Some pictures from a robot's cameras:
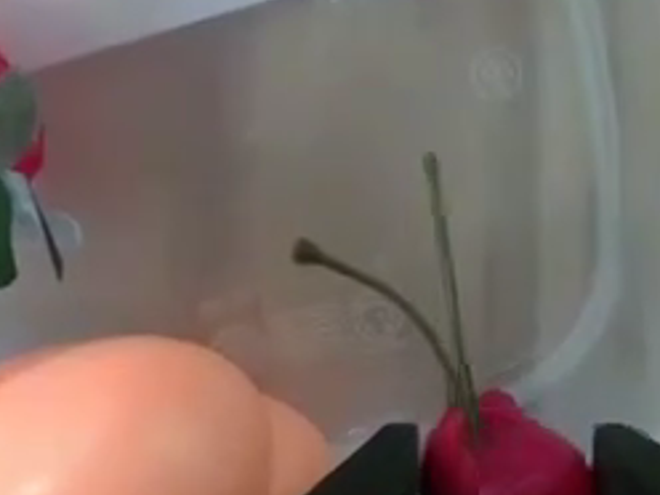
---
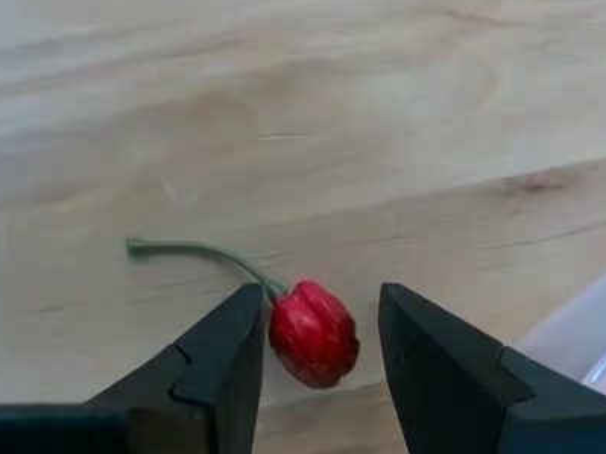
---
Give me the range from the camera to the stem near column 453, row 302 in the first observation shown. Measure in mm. 133 mm
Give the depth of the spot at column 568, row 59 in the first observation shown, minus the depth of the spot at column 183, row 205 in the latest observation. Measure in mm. 27 mm
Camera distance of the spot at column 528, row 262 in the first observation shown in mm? 132 mm
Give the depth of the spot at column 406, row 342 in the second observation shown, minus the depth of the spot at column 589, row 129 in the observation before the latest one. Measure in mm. -39 mm
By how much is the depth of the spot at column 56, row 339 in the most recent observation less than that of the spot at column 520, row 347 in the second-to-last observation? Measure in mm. 30 mm
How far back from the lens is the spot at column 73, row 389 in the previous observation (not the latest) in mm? 103 mm
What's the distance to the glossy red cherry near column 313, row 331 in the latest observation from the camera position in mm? 101 mm
